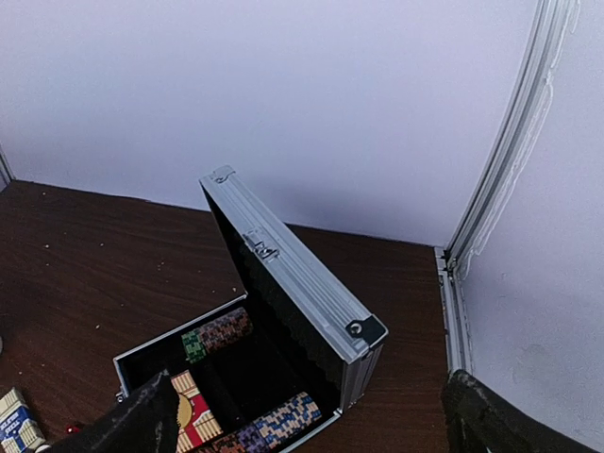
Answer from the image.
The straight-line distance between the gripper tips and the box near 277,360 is 12 inches.
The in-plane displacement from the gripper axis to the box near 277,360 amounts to 1 inch to the left and 8 inches down.
